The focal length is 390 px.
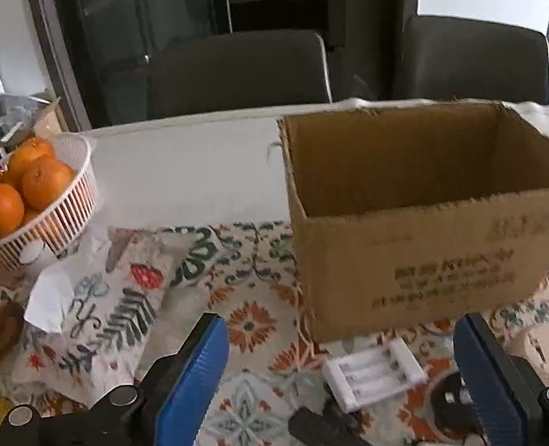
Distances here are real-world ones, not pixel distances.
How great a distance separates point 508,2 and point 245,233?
1445 mm

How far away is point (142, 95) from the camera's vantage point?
1662 mm

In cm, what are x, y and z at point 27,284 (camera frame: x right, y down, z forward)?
(-32.6, 7.9, 42.9)

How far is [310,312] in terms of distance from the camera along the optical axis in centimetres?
30.0

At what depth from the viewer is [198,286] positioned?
16.09 inches

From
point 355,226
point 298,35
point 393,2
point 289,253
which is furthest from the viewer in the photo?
point 393,2

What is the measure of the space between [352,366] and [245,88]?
22.02 inches

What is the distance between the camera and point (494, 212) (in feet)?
0.772

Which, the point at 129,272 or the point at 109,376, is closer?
the point at 109,376

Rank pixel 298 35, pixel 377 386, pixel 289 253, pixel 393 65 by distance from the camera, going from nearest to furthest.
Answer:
pixel 377 386 → pixel 289 253 → pixel 298 35 → pixel 393 65

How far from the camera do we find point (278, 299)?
0.384 meters

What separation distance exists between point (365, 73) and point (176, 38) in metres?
0.861

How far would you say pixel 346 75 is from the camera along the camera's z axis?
1.685 meters

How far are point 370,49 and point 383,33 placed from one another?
0.094 metres

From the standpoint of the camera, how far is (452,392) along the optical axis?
0.262 meters

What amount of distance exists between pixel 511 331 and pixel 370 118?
245mm

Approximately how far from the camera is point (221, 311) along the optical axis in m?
0.383

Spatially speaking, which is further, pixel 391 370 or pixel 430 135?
pixel 430 135

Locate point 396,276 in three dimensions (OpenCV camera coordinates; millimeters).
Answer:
(89, 39, 274)

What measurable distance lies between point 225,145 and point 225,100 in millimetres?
157

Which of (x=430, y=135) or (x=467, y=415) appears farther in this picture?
(x=430, y=135)

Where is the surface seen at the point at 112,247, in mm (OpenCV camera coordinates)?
(-165, 25, 370)

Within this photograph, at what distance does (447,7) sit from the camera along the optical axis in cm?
119.8
